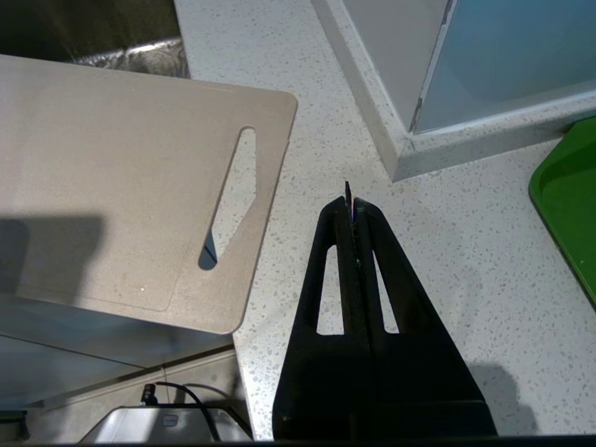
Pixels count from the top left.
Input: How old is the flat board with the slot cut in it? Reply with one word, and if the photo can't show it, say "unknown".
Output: Unknown
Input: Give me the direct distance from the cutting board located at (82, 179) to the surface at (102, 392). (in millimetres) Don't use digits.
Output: One thousand one hundred seventeen millimetres.
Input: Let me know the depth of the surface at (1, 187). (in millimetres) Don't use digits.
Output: Four hundred thirteen millimetres.
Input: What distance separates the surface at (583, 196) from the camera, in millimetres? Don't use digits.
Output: Three hundred seventy-eight millimetres.
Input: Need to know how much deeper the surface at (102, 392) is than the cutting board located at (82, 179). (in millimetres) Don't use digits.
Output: Eight hundred sixty-seven millimetres.
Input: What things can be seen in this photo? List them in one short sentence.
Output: There is a black gripper, a speckled countertop, a beige cutting board, part of a metal sink, a green plastic-looking object and a dark cable near the floor.
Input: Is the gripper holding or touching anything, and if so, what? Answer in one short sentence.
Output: The gripper doesn't appear to be holding or touching any object.
